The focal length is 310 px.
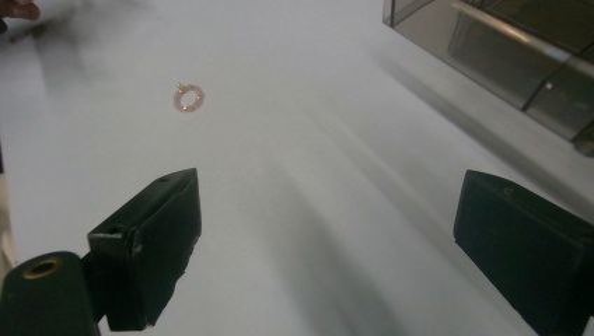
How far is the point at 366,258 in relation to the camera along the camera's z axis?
0.548 feet

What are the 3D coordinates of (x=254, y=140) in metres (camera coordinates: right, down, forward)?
(-0.030, -0.019, 0.220)

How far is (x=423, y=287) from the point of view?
0.155 m

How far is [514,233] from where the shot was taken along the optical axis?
7.1 cm

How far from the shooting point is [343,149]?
0.667ft

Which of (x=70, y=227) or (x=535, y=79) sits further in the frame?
(x=70, y=227)

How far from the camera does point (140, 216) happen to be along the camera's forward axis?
6.6 centimetres

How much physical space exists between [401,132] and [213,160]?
13.1 cm

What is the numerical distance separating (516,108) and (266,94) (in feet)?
0.565

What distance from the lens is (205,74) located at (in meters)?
0.264

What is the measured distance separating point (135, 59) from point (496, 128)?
0.311 metres

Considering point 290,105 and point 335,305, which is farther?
point 290,105

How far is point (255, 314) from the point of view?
6.44 inches

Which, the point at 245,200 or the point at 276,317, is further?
the point at 245,200

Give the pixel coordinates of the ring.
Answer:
(188,98)

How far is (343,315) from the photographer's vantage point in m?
0.156

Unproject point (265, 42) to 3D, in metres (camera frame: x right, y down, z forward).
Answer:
(-0.028, -0.111, 0.271)

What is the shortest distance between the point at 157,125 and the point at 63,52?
177 millimetres
